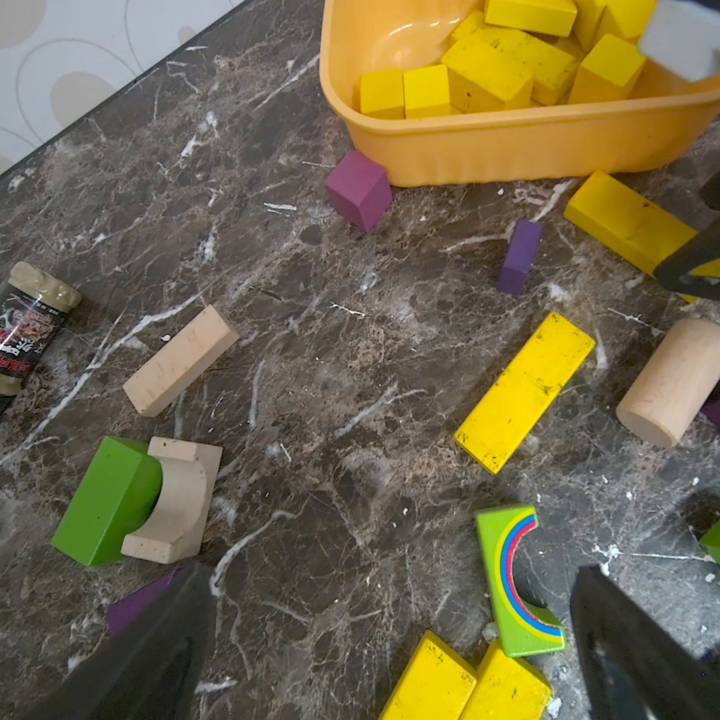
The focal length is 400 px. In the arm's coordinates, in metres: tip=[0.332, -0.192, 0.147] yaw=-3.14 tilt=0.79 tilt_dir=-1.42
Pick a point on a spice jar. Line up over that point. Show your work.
Spice jar: pixel (0, 350)
Where the gripper would land: (430, 534)
Offset right in the image ≈ -0.270 m
Offset up in the image ≈ 0.104 m
Image right, in the arm's axes = (cos(yaw), sin(yaw)) = (cos(-3.14), sin(-3.14)) = (-1.000, -0.002)
Image up, in the arm's axes = (-sin(yaw), cos(yaw)) = (0.002, -1.000)
Move = offset right * image right + offset up * image up = -0.270 * (-1.000, -0.002) + 0.104 * (0.002, -1.000) = (0.270, -0.103) m
Target = tip + move = (0.332, -0.192) + (0.270, -0.103) = (0.602, -0.295) m
Distance to move = sqrt(0.270^2 + (-0.103)^2) = 0.289 m
Lined up already (within 0.02 m)? 0.289 >= 0.02, so no
